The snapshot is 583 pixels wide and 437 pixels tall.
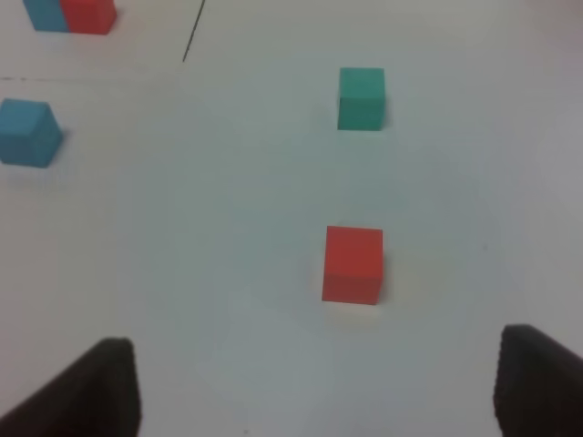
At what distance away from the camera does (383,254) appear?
1.424 feet

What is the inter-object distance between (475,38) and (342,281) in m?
0.377

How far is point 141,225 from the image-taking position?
1.478 ft

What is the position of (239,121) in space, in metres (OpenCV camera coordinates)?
(-0.052, -0.093, 0.529)

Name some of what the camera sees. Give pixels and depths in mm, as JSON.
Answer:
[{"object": "loose red cube", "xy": [354, 264], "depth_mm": 377}, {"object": "loose teal-green cube", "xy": [362, 99], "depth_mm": 494}]

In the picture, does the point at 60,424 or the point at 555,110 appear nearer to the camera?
the point at 60,424

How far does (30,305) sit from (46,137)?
0.159 metres

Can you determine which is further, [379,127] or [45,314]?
[379,127]

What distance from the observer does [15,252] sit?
43.3cm

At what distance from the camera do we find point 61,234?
1.457 ft

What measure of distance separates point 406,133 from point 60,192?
31.2 cm

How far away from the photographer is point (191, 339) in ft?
1.271

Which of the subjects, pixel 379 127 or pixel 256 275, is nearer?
pixel 256 275

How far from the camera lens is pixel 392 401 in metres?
0.362

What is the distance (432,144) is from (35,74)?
1.318 ft

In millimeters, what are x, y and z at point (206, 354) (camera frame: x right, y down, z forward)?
(-60, 92, 380)

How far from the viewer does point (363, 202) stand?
1.534ft

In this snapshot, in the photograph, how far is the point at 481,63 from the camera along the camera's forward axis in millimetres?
590
